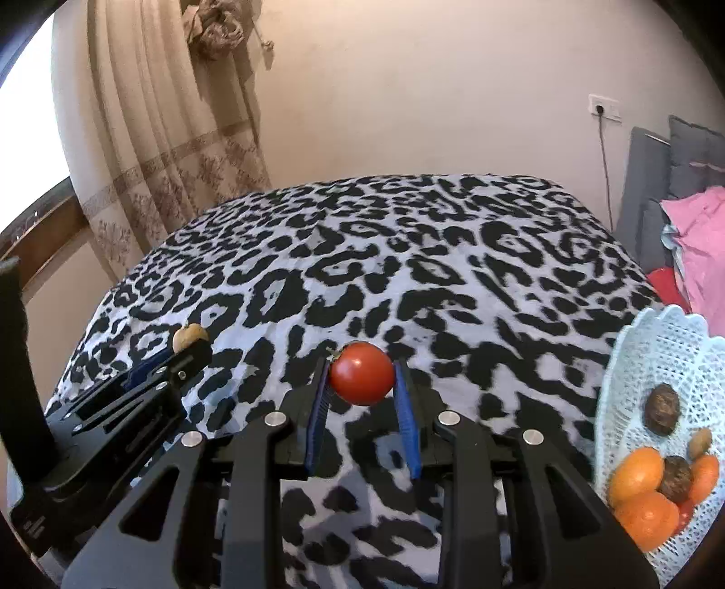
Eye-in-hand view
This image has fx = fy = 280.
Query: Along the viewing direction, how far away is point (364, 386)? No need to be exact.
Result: I'd estimate 10 centimetres.
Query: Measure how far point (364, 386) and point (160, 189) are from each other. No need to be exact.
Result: Looks like 83 centimetres.
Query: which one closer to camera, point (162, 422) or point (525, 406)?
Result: Point (162, 422), I think.
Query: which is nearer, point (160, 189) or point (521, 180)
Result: Going with point (521, 180).
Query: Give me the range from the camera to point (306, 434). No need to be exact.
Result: About 7 centimetres.
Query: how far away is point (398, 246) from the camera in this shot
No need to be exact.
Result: Point (398, 246) sits about 29 centimetres away.
